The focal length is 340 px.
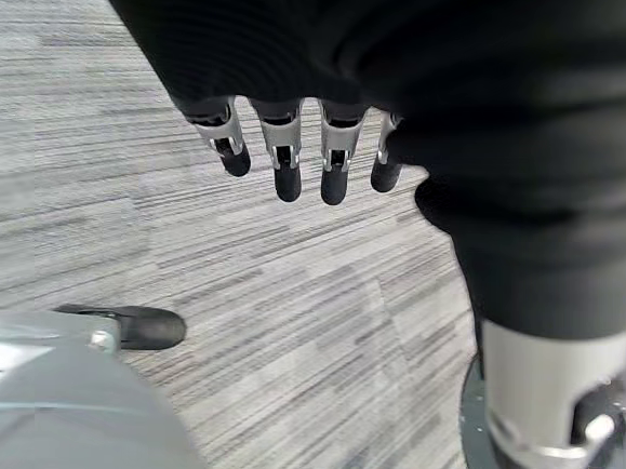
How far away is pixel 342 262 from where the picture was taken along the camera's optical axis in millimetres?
702

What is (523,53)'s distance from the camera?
0.128 ft

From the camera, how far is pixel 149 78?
55.6 cm

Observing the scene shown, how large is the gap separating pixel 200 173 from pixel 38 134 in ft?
0.699

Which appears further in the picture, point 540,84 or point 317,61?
point 317,61

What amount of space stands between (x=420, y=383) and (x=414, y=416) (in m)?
0.072

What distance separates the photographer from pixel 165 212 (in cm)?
53.6

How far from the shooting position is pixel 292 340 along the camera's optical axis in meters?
0.614

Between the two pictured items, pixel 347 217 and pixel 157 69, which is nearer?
pixel 157 69

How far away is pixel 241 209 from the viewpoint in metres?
0.602

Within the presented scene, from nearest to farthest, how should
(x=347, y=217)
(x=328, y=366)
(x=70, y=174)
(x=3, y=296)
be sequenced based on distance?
(x=3, y=296)
(x=70, y=174)
(x=328, y=366)
(x=347, y=217)

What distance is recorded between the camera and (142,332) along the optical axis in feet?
1.554

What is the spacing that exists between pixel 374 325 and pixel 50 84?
2.254ft

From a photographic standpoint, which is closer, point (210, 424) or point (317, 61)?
point (317, 61)

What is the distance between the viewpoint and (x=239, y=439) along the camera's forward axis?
540 millimetres

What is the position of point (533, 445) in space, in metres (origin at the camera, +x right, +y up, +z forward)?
(0.047, -0.045, 0.069)

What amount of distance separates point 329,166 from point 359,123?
38 millimetres

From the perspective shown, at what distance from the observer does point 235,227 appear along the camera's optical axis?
59.0 centimetres

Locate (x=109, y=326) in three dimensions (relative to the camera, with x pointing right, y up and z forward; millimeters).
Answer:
(-267, -122, 450)

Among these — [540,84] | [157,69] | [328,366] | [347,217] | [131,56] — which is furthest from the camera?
[347,217]

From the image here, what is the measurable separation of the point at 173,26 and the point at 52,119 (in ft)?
1.773

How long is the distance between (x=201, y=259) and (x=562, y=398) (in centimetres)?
54.1

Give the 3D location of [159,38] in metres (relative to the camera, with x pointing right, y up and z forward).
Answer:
(-0.033, 0.042, 0.074)
